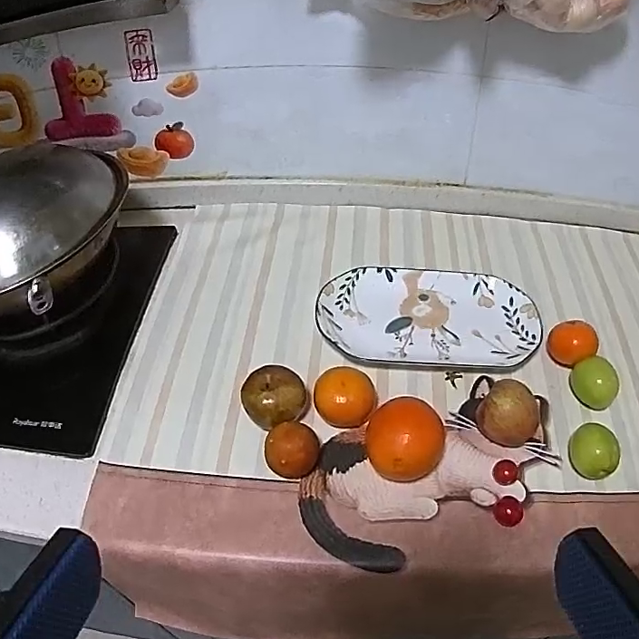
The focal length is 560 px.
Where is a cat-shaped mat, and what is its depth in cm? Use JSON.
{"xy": [394, 489], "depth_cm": 54.4}
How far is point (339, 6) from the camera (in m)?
0.605
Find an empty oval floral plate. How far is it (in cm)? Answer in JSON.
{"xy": [429, 314], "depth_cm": 68.7}
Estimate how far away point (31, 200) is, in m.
0.565
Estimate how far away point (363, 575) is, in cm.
49.7
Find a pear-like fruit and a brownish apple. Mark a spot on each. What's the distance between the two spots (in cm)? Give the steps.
Pear-like fruit: at (509, 411), depth ≈ 54.0 cm
Brownish apple: at (271, 396), depth ≈ 55.4 cm
Offset in the image plane ≈ 24.1 cm
Depth offset = 55.4 - 54.0 = 1.4 cm
Distance = √(offset in the image plane² + depth offset²) = √(24.1² + 1.4²) = 24.1 cm
